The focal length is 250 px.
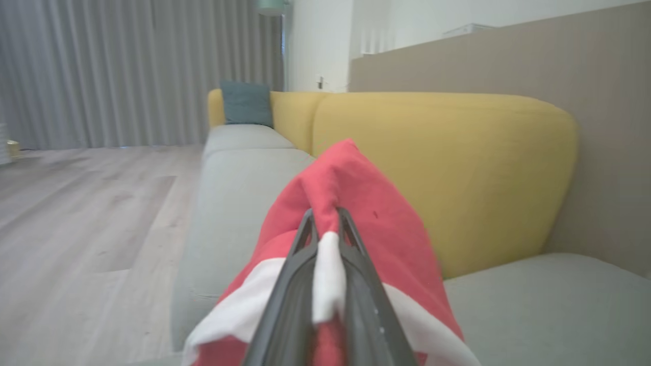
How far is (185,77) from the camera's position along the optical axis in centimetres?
297.7

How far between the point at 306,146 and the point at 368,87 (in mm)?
508

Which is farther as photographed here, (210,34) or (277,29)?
(277,29)

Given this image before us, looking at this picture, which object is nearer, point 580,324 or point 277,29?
point 580,324

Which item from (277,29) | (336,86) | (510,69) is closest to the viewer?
(510,69)

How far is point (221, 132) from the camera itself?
6.276ft

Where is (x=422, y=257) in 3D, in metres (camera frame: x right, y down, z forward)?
(0.046, 0.035, 0.117)

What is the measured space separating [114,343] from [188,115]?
2.990 m

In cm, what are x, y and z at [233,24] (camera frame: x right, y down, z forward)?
(-109.2, -189.3, 300.6)

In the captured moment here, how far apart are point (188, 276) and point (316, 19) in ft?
7.655

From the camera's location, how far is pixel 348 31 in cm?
164.8

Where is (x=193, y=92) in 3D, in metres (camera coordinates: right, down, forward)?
(-1.601, -1.108, 3.047)

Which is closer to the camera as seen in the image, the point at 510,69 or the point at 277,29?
the point at 510,69

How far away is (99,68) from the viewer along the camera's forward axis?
262.8 cm

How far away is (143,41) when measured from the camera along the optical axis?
2.715 m

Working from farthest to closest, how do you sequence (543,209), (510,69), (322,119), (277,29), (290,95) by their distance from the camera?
(277,29), (290,95), (322,119), (510,69), (543,209)

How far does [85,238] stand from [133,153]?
75.19 inches

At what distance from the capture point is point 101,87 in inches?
105.54

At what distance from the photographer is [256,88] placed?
2476mm

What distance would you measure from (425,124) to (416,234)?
0.612m

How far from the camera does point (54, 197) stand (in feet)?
4.887

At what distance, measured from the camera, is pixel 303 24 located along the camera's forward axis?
2.480 m

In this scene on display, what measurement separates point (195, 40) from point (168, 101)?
772mm
